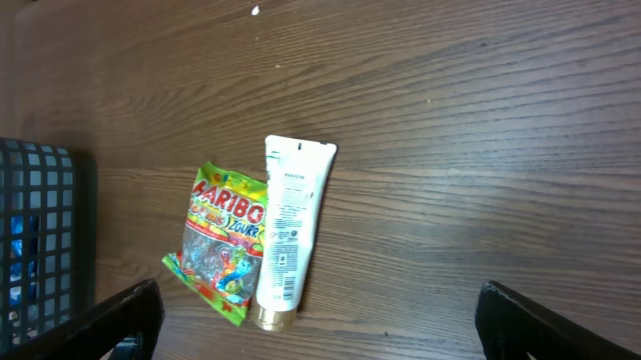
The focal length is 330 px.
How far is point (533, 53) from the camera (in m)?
0.276
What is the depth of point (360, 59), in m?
0.352
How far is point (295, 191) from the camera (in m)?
0.350
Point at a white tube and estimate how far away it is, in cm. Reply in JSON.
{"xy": [298, 158], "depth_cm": 35.5}
